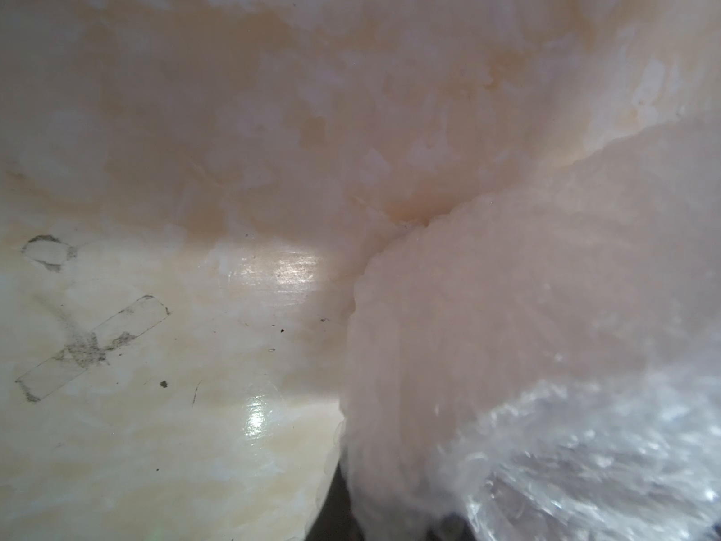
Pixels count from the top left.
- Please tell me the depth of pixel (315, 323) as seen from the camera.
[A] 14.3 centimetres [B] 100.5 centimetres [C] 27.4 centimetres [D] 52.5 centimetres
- A
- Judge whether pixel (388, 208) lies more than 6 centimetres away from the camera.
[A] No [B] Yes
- B
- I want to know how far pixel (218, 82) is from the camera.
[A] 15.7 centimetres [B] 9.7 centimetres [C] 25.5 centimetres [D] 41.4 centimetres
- B
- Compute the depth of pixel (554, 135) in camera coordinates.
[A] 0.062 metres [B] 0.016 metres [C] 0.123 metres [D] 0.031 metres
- C
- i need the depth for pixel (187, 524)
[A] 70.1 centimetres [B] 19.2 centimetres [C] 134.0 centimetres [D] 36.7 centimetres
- B
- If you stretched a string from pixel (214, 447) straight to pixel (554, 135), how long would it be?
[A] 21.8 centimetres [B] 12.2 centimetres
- A
